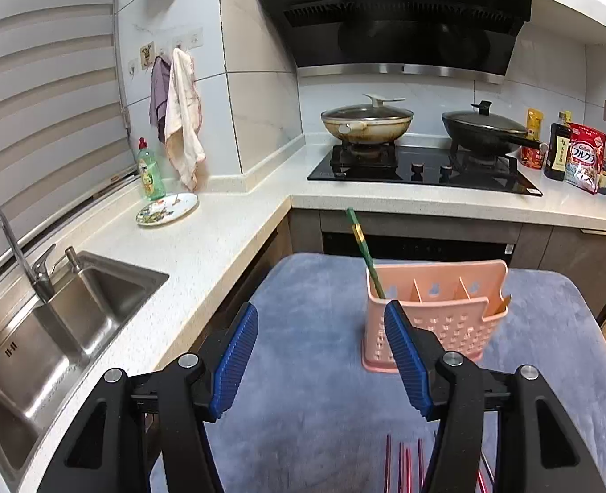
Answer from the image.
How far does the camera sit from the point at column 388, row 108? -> Roughly 808 mm.
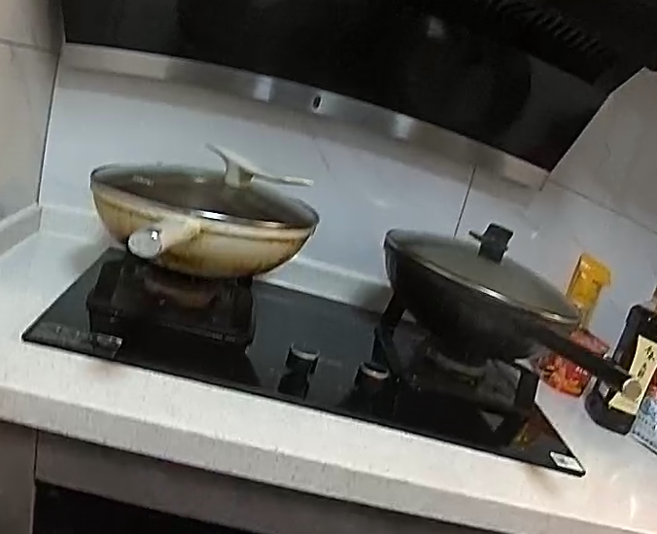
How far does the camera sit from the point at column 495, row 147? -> Roughly 1060 mm.
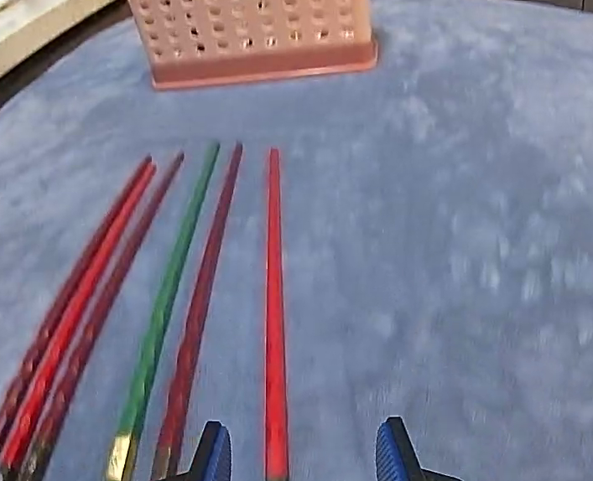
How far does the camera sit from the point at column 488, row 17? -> Roughly 461 mm.
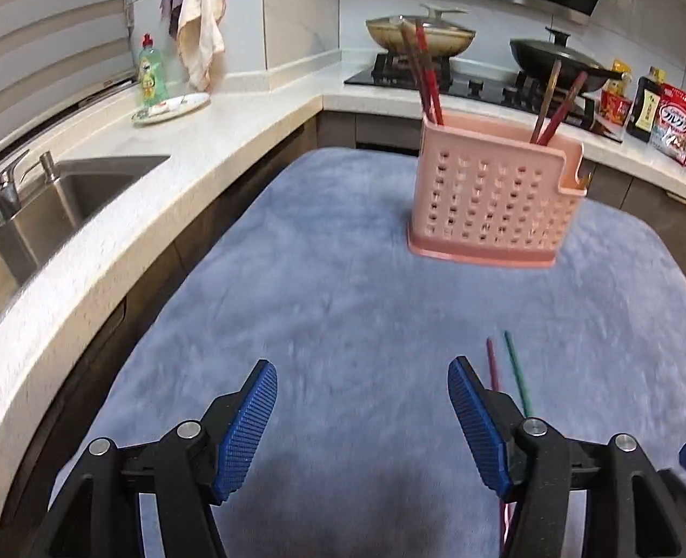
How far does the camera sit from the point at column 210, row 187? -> Roughly 403 mm.
